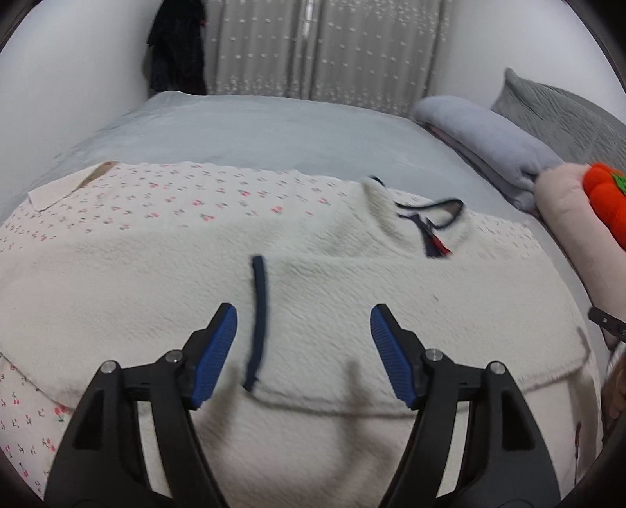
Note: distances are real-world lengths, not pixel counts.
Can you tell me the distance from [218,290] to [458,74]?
97.27 inches

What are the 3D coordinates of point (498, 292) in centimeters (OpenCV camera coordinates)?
(20.7, 4.8, 18.7)

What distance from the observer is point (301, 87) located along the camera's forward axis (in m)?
1.676

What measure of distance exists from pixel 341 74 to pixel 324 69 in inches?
6.23

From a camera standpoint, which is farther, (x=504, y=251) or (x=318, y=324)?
(x=504, y=251)

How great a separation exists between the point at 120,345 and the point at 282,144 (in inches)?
17.63

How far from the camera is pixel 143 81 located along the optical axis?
1.287 meters

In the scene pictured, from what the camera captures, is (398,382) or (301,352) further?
(301,352)

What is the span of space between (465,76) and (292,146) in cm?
208.8

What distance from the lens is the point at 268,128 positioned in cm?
54.8

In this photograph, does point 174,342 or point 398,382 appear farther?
point 174,342

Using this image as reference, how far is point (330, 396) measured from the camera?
127 mm

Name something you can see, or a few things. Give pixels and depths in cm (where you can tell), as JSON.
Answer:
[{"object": "cherry-print cloth", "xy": [176, 191], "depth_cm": 31.0}, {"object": "dark hanging garment", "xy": [176, 47]}, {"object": "cream fleece garment", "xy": [313, 297], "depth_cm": 18.1}, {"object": "folded grey blanket", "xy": [489, 140], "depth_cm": 53.2}, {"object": "navy-edged cuff", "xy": [258, 324]}, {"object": "grey pillow", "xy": [559, 110]}]

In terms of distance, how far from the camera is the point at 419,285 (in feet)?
0.641

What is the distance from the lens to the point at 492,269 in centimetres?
21.1

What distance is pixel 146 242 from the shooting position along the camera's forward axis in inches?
9.22

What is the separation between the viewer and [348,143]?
0.526 meters

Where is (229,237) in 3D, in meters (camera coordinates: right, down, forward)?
(-0.078, -0.011, 0.249)
